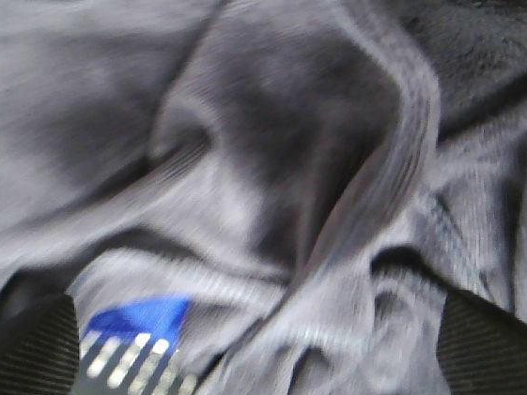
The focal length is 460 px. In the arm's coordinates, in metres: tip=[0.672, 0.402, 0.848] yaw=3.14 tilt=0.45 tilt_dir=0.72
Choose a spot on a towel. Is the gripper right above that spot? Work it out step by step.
Towel: at (270, 169)
Going straight down, the gripper lands at: (317, 192)
Error right in the picture ~ -0.018 m
Error up in the picture ~ 0.006 m
Picture right, in the arm's axes = (cos(yaw), sin(yaw)) = (cos(3.14), sin(3.14)) = (-1.000, 0.002)
Picture up, in the arm's axes = (-sin(yaw), cos(yaw)) = (-0.002, -1.000)
Move = error right * picture right + error up * picture up = -0.018 * (-1.000, 0.002) + 0.006 * (-0.002, -1.000) = (0.018, -0.006) m
New position = tip + move = (0.672, 0.402) + (0.018, -0.006) = (0.690, 0.396) m
Distance to move = sqrt(0.018**2 + (-0.006)**2) = 0.019 m
Lined up (within 0.02 m)? 0.019 < 0.02, so yes
